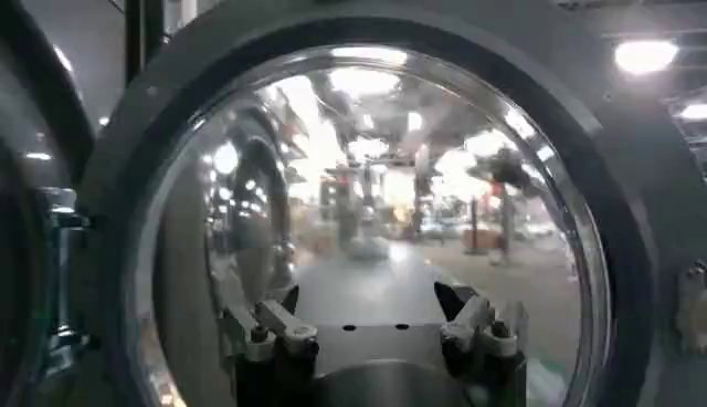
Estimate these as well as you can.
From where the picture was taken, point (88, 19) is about 368 millimeters away.
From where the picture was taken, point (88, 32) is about 368 millimeters away.
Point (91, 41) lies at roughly 369 millimeters from the camera.
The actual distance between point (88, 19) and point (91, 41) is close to 22 millimeters.
